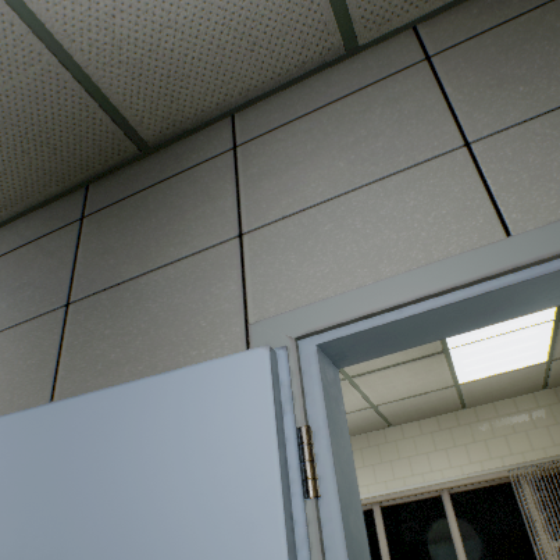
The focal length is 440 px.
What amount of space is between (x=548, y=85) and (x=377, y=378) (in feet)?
11.5

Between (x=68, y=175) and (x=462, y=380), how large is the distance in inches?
167

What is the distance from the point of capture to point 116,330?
1699 mm

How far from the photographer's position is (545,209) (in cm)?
119

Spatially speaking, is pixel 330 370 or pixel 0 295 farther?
pixel 0 295

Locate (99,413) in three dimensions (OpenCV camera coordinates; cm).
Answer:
(-53, 40, 131)

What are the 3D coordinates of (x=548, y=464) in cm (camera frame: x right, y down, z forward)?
(313, 216, 471)

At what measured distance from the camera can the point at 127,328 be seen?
168cm

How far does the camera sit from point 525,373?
477 cm

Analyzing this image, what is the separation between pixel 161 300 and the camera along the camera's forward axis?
1.67 meters

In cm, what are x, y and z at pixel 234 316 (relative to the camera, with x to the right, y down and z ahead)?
(-15, 13, 148)

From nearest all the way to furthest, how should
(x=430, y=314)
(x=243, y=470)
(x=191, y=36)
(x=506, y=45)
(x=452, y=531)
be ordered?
(x=243, y=470)
(x=430, y=314)
(x=506, y=45)
(x=191, y=36)
(x=452, y=531)

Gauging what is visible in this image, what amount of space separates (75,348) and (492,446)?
206 inches

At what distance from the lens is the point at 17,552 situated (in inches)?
45.1

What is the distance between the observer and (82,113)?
204 cm

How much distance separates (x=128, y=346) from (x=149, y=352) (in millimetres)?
109

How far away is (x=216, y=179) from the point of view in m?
1.91

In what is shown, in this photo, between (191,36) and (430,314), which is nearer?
(430,314)

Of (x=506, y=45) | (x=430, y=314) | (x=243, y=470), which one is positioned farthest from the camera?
(x=506, y=45)

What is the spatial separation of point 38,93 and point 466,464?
557cm

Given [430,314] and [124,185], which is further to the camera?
[124,185]

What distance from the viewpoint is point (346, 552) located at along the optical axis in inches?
37.0

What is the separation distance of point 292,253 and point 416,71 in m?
0.84
